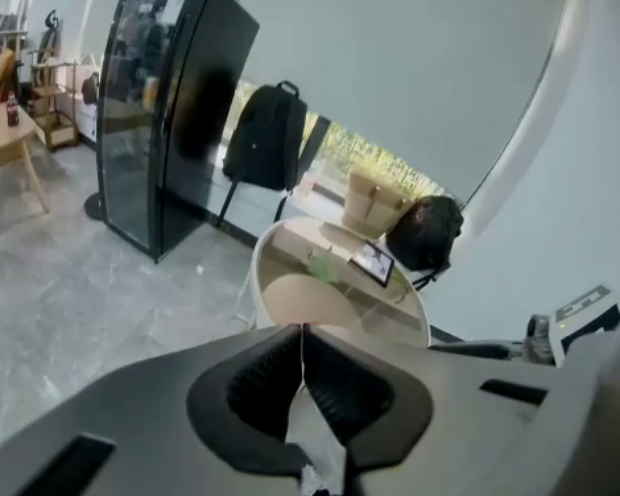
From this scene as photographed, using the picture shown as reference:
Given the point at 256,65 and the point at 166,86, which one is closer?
the point at 166,86

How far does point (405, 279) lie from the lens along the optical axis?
0.78m

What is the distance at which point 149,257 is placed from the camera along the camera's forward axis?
0.80 m

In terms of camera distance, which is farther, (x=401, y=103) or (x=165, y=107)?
(x=401, y=103)

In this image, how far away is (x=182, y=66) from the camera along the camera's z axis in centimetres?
37.1

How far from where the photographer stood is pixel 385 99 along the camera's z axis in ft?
2.60

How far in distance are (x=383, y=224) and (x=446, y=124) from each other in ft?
2.07

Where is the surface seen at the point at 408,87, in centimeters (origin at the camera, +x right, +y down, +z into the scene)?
(49.4, -77.0, 73.9)

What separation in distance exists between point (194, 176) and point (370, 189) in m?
0.83

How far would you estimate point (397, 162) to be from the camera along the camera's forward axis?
3.519ft

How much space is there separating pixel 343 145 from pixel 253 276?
0.98m

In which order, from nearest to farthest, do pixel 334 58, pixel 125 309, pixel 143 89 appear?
pixel 143 89, pixel 125 309, pixel 334 58

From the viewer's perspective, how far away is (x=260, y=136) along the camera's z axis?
0.80 meters

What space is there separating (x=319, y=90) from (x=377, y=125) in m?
0.35

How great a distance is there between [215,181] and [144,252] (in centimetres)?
52.0

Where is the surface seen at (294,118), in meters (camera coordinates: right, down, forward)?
(-0.070, -0.624, 0.835)

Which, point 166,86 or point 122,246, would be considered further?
point 122,246

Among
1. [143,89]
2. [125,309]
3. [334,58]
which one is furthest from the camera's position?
[334,58]

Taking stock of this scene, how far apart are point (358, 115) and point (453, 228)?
0.71 metres

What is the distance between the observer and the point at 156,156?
511 millimetres

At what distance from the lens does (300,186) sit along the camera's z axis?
39.66 inches

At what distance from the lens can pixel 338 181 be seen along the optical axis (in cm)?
122.0

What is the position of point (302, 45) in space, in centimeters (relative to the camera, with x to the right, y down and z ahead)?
(-2.6, -100.2, 69.9)
